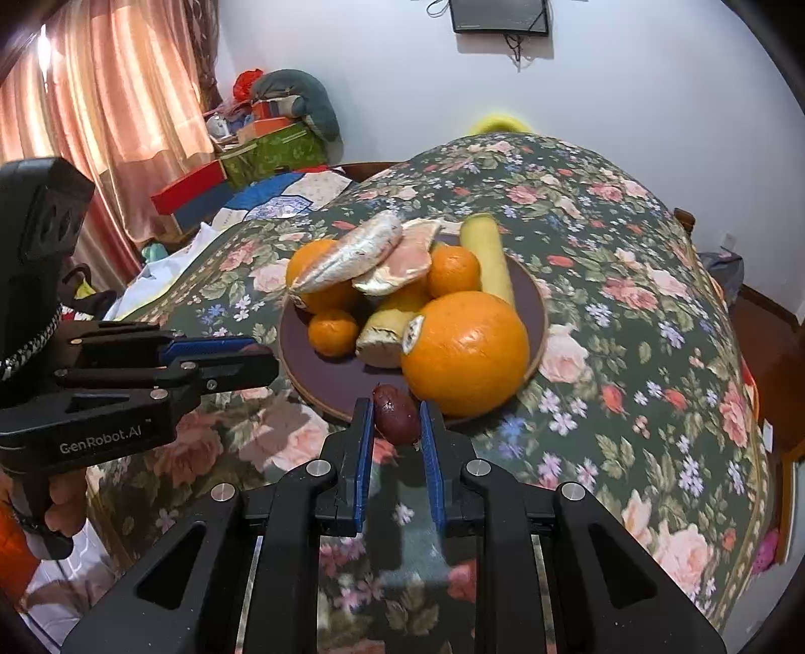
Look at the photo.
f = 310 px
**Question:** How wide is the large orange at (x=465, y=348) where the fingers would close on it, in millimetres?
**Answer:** Approximately 62 millimetres.

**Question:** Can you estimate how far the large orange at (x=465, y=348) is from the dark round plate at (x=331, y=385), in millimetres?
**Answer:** Just about 95 millimetres.

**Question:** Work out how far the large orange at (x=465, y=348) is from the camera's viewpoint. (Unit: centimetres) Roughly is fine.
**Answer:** It's roughly 13 centimetres from the lens.

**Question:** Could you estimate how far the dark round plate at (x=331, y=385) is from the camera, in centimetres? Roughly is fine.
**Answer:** It's roughly 19 centimetres from the lens.

